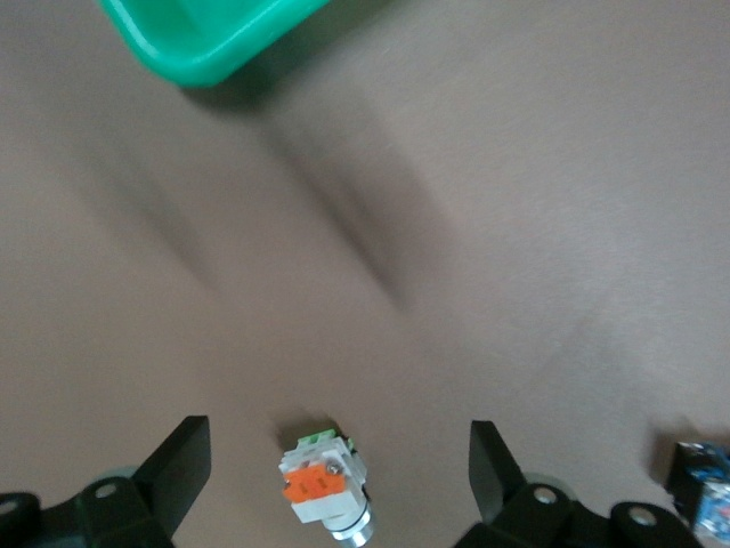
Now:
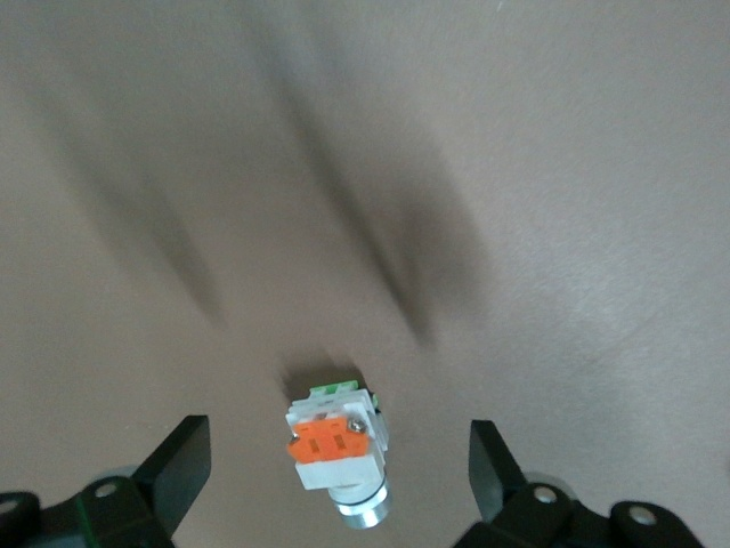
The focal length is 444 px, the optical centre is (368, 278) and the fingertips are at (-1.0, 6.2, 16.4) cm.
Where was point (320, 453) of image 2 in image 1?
[309, 493]
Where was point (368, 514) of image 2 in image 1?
[357, 536]
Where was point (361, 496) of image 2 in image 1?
[347, 522]
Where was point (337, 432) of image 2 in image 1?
[318, 476]
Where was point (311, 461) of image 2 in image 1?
[303, 501]
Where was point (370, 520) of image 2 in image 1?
[359, 540]
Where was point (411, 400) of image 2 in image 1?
[386, 428]
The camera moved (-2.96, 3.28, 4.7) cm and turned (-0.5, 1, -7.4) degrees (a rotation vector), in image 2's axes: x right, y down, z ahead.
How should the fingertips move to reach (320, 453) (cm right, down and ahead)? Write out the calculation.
In image 1: (309, 493)
Lens distortion: small
Without the rotation = (309, 493) rotated by (0.5, -1, 7.4) degrees = (274, 479)
Parallax in x = 274 − 320 = -46 px
Pixels from centre = 274 − 368 = -94 px
Depth = (focal length × move right − pixels from centre × move ahead) ÷ parallax = (444 × (-2.96) − (-94) × 4.7) ÷ (-46) = (-1314.24 − (-441.8)) ÷ (-46) = -872.44 ÷ (-46) = 19.0 cm
Right of the camera = (x − centre x) × depth ÷ focal length = (320 − 368) × 19.0 ÷ 444 = -2.1 cm
Down from the camera = (y − centre y) × depth ÷ focal length = (453 − 278) × 19.0 ÷ 444 = 7.5 cm
Offset = (right, down, depth) − fingertips = (-2.1, 7.5, 19.0) − (-1.0, 6.2, 16.4) = (-1.1, 1.3, 2.6) cm
Would the fingertips close on that exact spot? no
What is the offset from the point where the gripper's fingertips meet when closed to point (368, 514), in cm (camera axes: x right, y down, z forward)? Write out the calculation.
In image 1: (357, 536)
Lens distortion: small
Without the rotation = (357, 536) rotated by (0.5, -1, 7.4) degrees = (317, 527)
Parallax in x = 317 − 368 = -51 px
Pixels from centre = 317 − 368 = -51 px
Depth = (focal length × move right − pixels from centre × move ahead) ÷ parallax = (444 × (-2.96) − (-51) × 4.7) ÷ (-51) = (-1314.24 − (-239.7)) ÷ (-51) = -1074.54 ÷ (-51) = 21.1 cm
Right of the camera = (x − centre x) × depth ÷ focal length = (368 − 368) × 21.1 ÷ 444 = 0.0 cm
Down from the camera = (y − centre y) × depth ÷ focal length = (514 − 278) × 21.1 ÷ 444 = 11.2 cm
Offset = (right, down, depth) − fingertips = (0.0, 11.2, 21.1) − (-1.0, 6.2, 16.4) = (1.0, 5.0, 4.7) cm
Would the fingertips close on that exact spot? no
